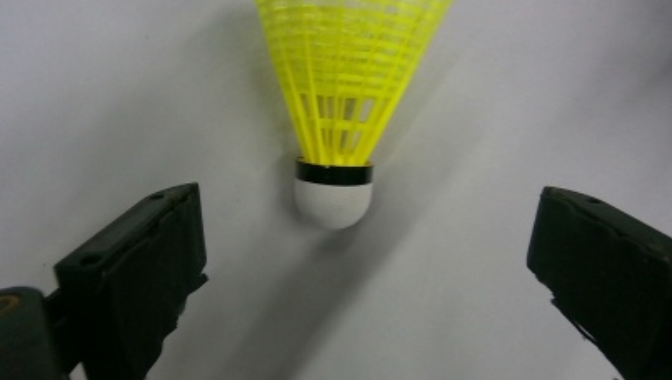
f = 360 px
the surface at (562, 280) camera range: 7.9 centimetres
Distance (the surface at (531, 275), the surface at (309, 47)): 13.0 centimetres
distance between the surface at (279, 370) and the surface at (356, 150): 8.6 centimetres
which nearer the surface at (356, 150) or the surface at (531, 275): the surface at (356, 150)
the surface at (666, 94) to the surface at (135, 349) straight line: 23.0 centimetres
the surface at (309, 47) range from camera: 9.9 centimetres
